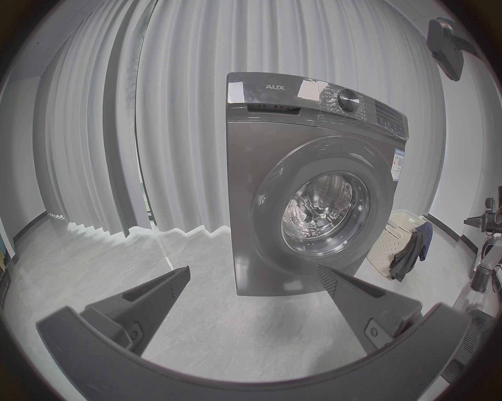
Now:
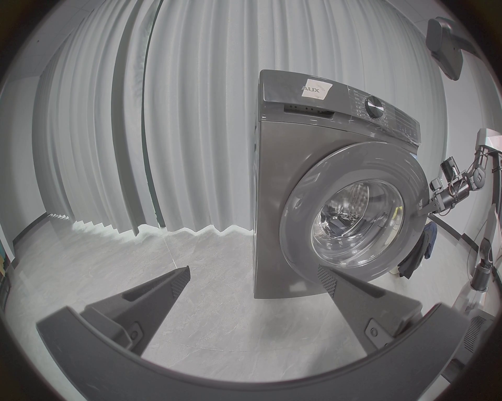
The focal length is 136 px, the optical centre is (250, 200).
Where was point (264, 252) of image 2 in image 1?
[240, 247]
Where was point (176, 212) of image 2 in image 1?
[167, 211]
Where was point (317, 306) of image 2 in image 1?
[301, 306]
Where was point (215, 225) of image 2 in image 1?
[206, 226]
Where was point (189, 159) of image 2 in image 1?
[179, 160]
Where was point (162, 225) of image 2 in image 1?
[154, 224]
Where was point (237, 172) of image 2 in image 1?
[224, 172]
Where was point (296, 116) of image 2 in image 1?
[260, 115]
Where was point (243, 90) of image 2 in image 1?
hidden
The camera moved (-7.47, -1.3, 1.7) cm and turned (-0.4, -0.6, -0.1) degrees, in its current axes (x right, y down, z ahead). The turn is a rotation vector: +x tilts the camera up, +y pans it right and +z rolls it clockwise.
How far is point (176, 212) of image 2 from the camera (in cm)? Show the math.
Match in image 1: (167, 211)
Lens distortion: too large to triangulate
Depth by eye ~ 95.1 cm
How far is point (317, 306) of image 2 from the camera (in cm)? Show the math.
Match in image 1: (301, 306)
Lens distortion: too large to triangulate
Depth by eye ~ 50.0 cm
